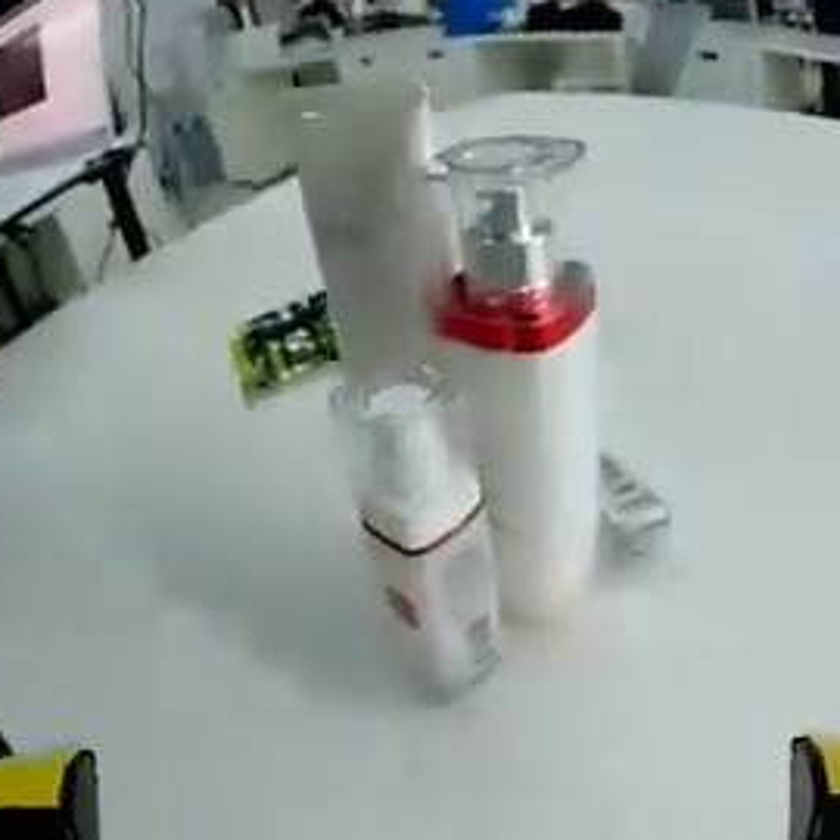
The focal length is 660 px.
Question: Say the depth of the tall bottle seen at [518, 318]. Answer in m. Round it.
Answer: approximately 0.17 meters

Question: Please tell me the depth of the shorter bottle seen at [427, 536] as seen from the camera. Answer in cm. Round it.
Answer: approximately 17 centimeters

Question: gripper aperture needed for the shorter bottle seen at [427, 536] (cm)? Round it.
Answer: approximately 3 centimeters

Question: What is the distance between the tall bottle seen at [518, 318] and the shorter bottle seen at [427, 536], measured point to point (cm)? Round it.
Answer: approximately 6 centimeters

